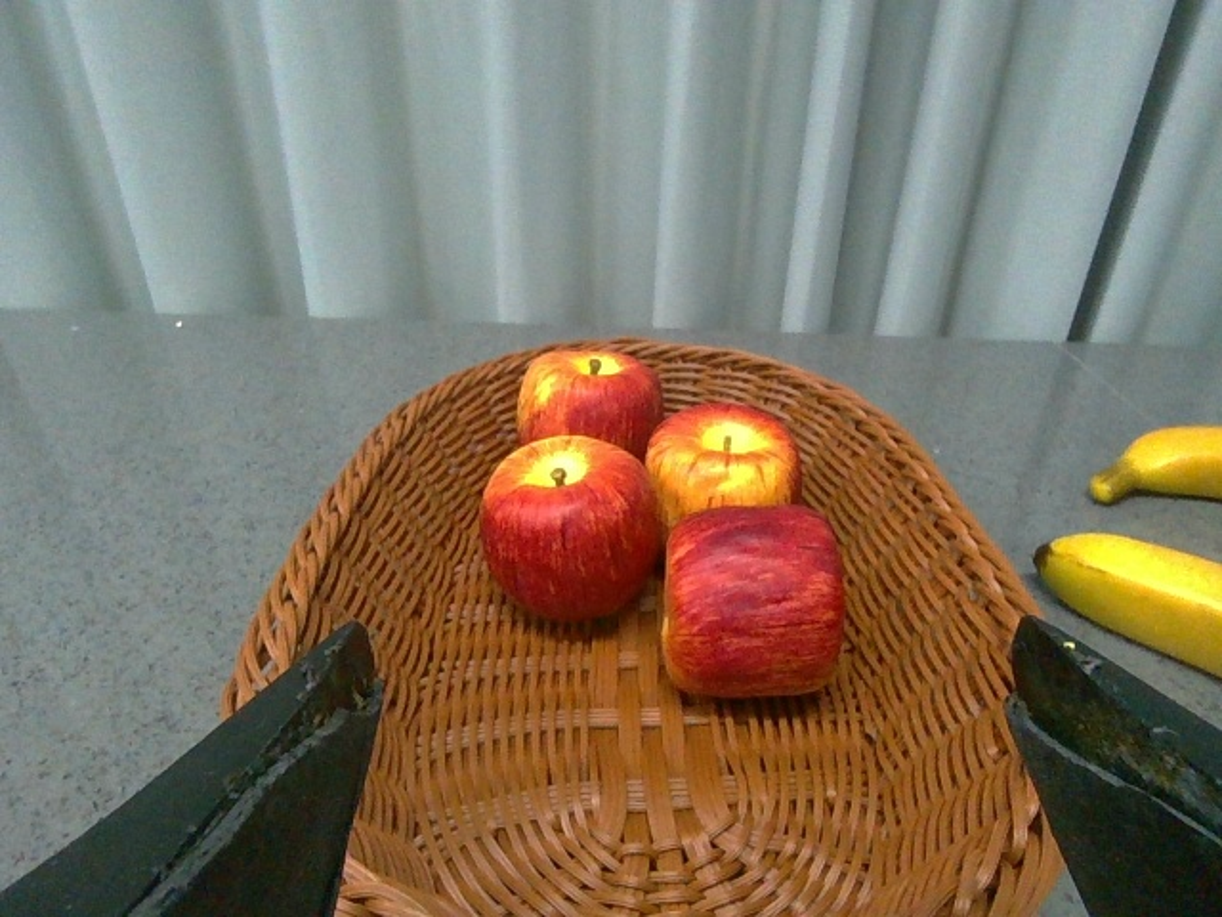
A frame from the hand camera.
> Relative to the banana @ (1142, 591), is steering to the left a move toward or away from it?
away from
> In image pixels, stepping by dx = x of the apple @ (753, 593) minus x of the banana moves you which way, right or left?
left
